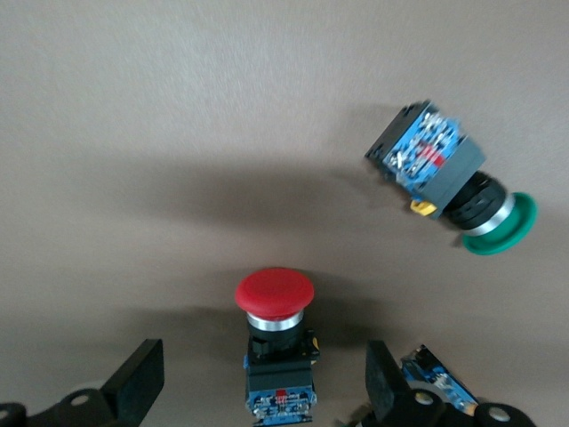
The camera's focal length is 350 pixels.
Which direction, left or right from the camera's perspective, does the green button @ (453, 181) travel if someone pushes it directly toward the red button @ (278, 342)?
[a] left [b] right

a

If the green button @ (453, 181) drifted to the right in the image and the red button @ (278, 342) didn't move, would the two get closer horizontally?
[a] yes [b] no

b

Suppose the wrist-camera picture is spun 180 degrees. Of the green button @ (453, 181) or the red button @ (278, 342), which ends up closer to the image's top?
[a] the green button [b] the red button

b

